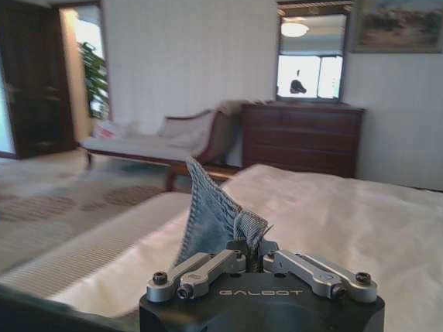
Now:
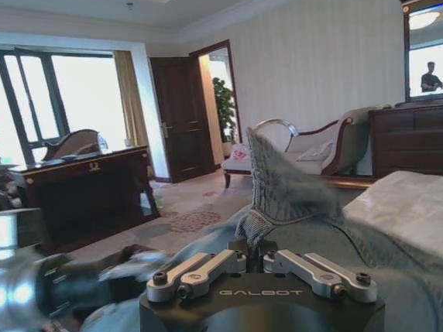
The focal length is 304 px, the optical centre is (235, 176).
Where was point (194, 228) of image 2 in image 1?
[37, 217]
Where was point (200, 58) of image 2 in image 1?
[63, 12]
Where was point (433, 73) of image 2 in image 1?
[298, 79]
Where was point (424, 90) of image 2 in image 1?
[291, 92]
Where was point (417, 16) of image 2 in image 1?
[290, 24]
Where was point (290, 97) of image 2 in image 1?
[168, 78]
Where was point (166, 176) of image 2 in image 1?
[9, 150]
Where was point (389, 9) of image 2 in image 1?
[266, 10]
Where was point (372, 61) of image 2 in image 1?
[248, 56]
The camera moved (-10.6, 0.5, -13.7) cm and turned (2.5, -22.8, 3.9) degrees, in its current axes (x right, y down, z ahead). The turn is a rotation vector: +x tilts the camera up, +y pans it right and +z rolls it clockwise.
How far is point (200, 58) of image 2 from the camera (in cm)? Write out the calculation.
Same point in image 1: (63, 12)
Lens distortion: small
Corrected for the turn = (63, 12) rotated by (-2.5, 22.8, -3.9) degrees = (193, 55)
Disparity in x = 193 - 200 = -7 px, too small to triangulate
Depth by eye ~ 482.4 cm
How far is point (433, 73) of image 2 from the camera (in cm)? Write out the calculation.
Same point in image 1: (298, 79)
Lens distortion: small
Corrected for the turn = (298, 79) rotated by (-2.5, 22.8, -3.9) degrees = (433, 68)
Disparity in y = 68 - 73 = -5 px, too small to triangulate
Depth by eye ~ 284.3 cm
